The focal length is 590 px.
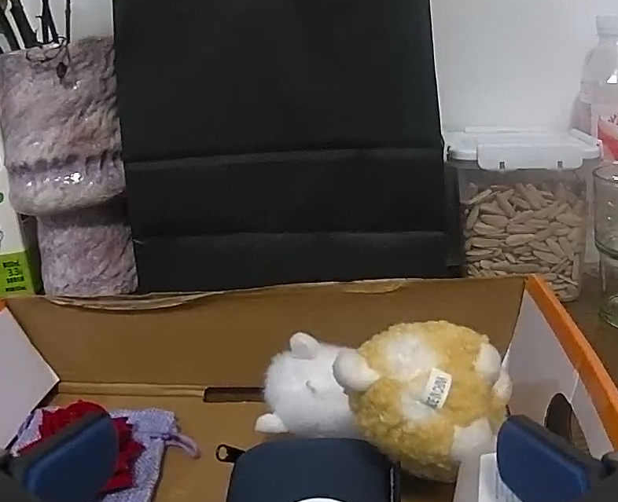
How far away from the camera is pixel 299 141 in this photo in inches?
17.18

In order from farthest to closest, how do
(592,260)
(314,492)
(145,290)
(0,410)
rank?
(145,290) → (592,260) → (0,410) → (314,492)

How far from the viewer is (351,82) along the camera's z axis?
412 millimetres

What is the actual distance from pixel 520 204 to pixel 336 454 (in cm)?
25.6

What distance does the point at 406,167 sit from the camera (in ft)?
1.38

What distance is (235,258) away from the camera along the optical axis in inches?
18.51

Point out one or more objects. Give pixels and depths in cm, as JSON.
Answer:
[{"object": "dark navy case", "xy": [311, 470], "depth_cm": 23.3}, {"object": "cardboard box", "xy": [276, 322], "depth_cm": 33.3}]

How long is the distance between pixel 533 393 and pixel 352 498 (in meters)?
0.11

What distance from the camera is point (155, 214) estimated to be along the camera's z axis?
1.558 ft

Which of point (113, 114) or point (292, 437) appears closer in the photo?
point (292, 437)

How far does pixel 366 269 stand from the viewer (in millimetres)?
449

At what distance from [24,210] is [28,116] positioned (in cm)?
8.6

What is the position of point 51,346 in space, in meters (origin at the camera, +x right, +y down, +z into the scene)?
(-0.171, 0.062, 0.358)

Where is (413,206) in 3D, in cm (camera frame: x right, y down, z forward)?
(7.7, -3.3, 42.8)

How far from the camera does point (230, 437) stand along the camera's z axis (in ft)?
1.02

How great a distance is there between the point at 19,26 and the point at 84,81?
0.263 ft

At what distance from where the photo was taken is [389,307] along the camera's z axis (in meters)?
0.32

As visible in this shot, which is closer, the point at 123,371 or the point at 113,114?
the point at 123,371
